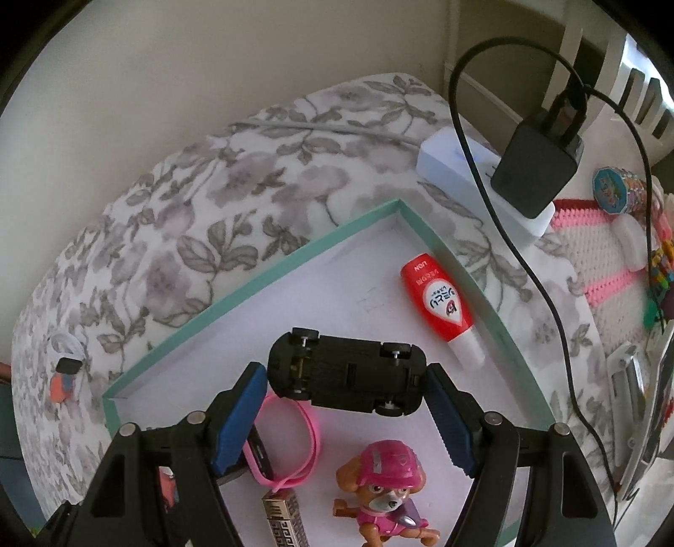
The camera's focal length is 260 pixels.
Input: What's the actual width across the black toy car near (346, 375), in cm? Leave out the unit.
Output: 3.1
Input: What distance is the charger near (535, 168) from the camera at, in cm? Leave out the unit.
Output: 10.5
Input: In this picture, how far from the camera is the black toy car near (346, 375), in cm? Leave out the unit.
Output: 10.2
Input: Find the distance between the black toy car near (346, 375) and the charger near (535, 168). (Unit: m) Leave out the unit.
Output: 0.153
